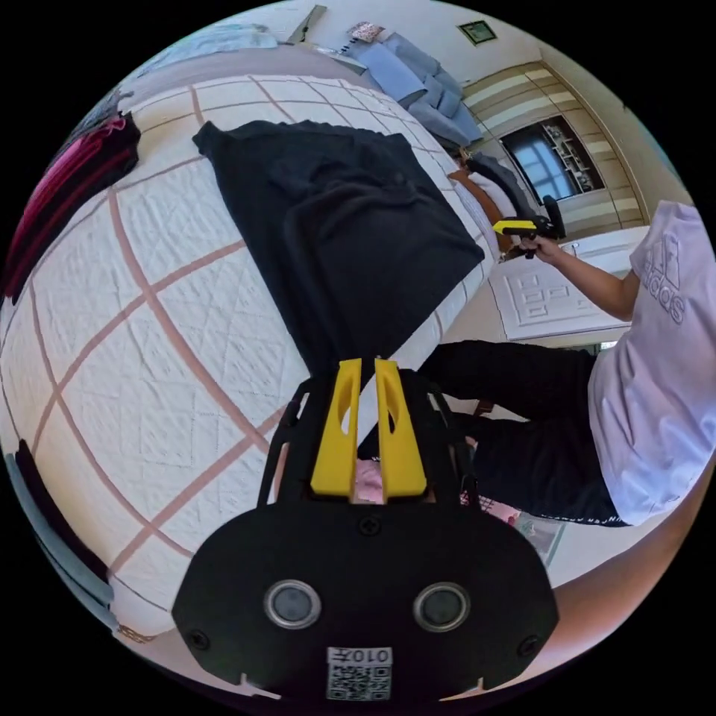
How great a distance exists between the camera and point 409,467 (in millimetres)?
68

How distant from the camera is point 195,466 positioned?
0.457 ft

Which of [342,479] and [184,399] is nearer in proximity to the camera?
[342,479]

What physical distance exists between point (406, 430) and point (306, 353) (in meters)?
0.149

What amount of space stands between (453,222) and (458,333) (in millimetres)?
1141

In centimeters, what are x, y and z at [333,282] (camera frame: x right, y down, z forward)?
(-3.2, -9.2, 21.8)

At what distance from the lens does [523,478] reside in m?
0.221

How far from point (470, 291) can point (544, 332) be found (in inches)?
75.54

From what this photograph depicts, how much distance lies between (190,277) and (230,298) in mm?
47

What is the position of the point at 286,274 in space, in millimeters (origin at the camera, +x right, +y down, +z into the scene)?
(-76, -92, 192)

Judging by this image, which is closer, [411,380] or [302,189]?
[411,380]

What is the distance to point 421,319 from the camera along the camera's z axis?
0.304 metres

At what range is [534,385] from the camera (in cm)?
33.2

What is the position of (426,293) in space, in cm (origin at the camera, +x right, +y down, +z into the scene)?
(10.2, -11.5, 31.0)

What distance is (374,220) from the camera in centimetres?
25.5

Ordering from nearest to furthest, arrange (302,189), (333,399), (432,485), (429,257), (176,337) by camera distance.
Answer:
(432,485) < (333,399) < (176,337) < (302,189) < (429,257)

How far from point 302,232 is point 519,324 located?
2310mm

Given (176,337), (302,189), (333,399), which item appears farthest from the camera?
(302,189)

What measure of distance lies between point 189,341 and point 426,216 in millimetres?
412

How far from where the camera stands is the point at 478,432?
326mm

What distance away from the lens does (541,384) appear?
0.318 metres

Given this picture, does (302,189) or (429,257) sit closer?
(302,189)

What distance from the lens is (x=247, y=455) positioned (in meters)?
0.168
